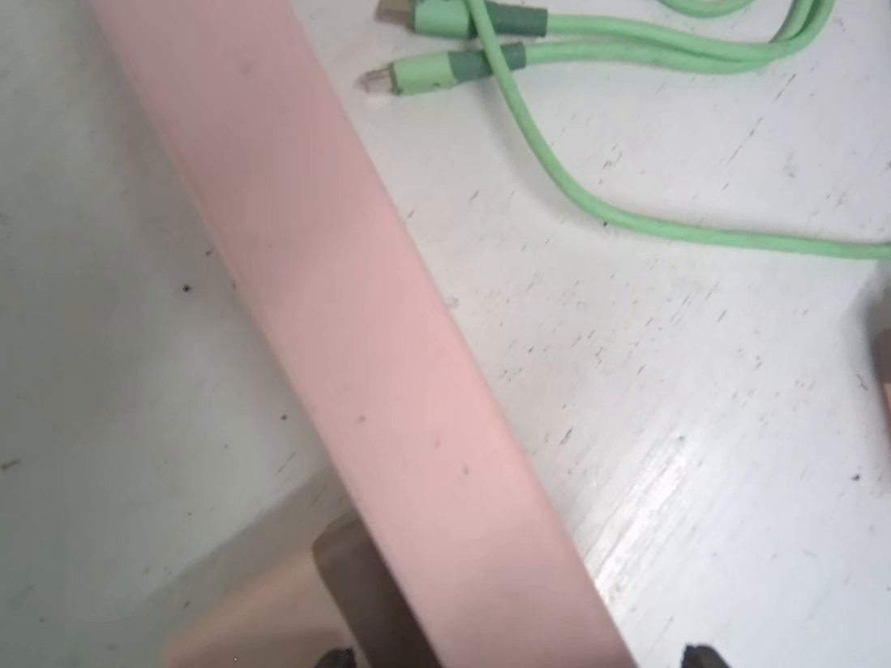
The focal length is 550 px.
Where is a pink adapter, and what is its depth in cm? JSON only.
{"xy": [259, 648], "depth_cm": 10.1}
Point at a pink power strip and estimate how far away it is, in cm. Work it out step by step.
Position in the image: (301, 226)
Endpoints: (304, 409), (458, 329)
Size in pixels = √((458 − 304)² + (409 − 329)²) = 174 px
Physical size ≈ 2.7 cm
Depth = focal length × physical size ÷ size in pixels = 550 × 2.7 ÷ 174 = 8.5 cm
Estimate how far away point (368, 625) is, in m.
0.101
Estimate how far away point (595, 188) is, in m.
0.138
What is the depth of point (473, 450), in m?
0.087
